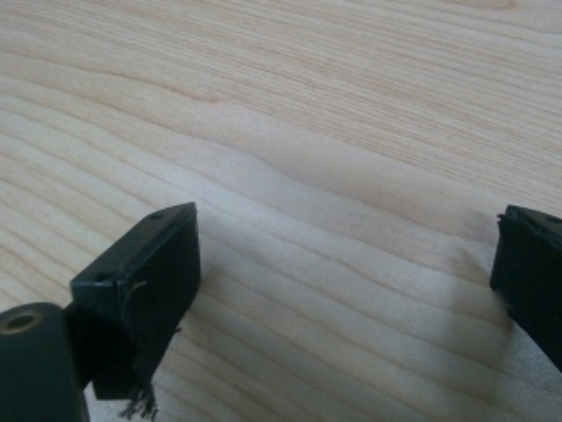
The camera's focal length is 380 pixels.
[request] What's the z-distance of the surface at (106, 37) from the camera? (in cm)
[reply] About 15.5 centimetres.
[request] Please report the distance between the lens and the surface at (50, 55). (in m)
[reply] About 0.152 metres.
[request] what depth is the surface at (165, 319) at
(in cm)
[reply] About 7.7 centimetres.
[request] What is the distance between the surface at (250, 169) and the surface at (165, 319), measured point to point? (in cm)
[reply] About 5.8 centimetres.
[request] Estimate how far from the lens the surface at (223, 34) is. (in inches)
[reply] About 6.0 inches.
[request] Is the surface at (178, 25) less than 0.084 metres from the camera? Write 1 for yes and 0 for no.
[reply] 0
